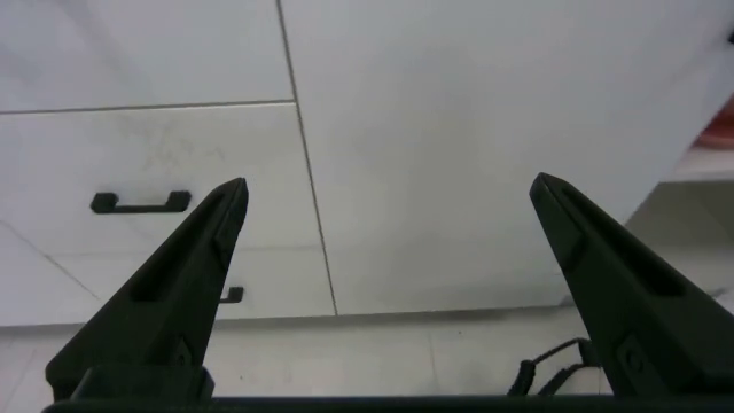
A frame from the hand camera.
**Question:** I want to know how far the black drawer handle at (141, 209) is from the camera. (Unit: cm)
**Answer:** 38 cm

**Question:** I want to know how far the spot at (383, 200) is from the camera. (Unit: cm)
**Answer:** 41 cm

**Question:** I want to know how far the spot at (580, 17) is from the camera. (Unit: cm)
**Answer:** 27 cm

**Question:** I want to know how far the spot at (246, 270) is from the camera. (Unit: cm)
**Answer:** 51 cm

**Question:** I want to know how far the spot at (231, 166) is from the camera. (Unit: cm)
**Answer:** 36 cm

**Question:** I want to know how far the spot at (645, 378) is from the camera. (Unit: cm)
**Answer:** 8 cm

